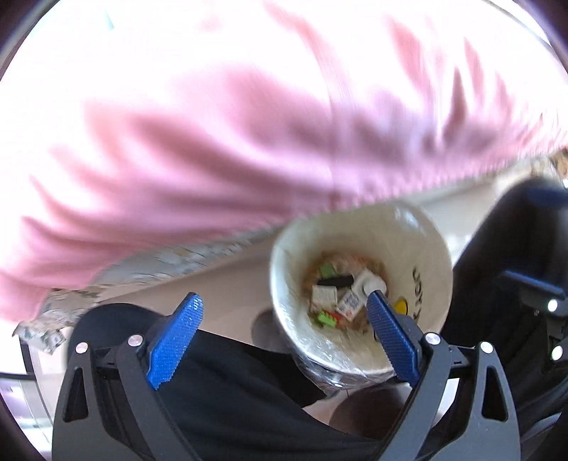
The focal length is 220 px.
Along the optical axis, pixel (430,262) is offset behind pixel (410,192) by 12 cm.
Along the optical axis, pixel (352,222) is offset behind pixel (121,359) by 32 cm.
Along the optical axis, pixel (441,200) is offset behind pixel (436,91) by 50 cm.
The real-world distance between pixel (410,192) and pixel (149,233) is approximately 20 cm.
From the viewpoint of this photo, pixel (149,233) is 12 cm away.
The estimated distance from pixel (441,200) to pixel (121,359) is 80 cm.
